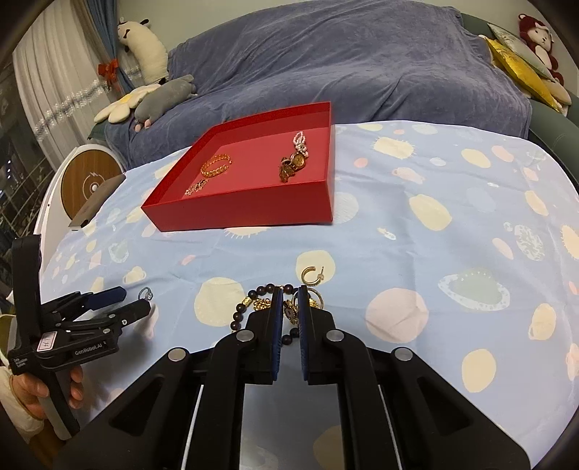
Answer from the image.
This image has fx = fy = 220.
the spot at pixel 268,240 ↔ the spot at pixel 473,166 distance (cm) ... 29.6
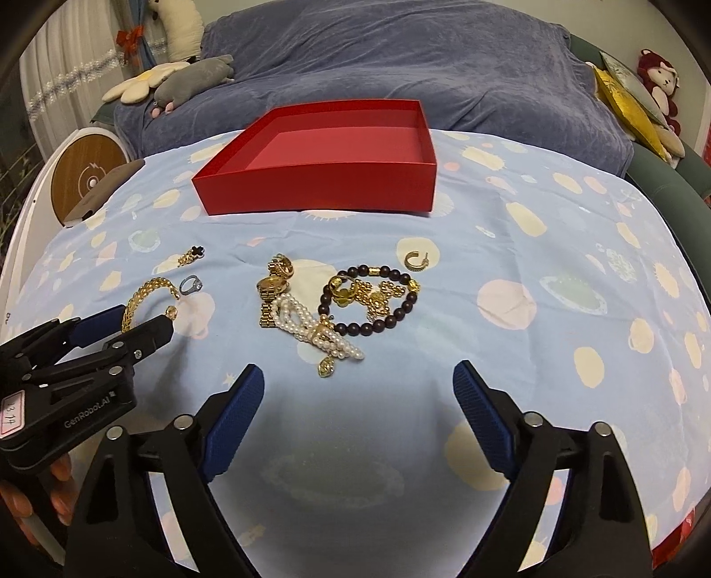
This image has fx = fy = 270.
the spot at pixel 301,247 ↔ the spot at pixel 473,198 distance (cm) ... 18.1
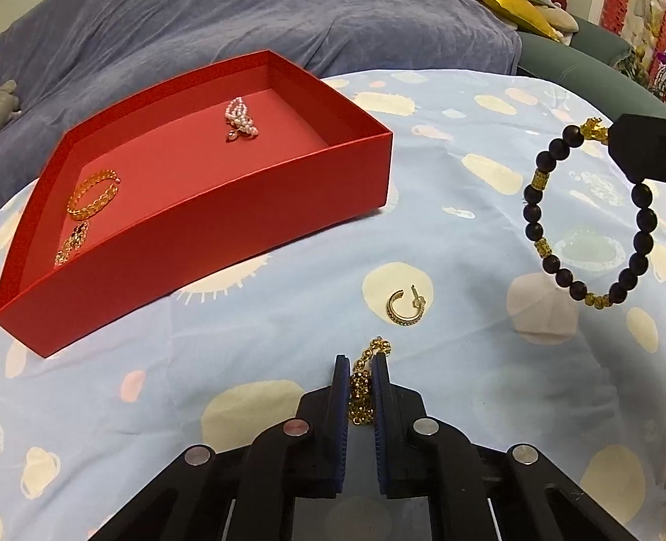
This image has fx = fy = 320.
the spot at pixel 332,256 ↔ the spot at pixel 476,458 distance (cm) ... 12.3
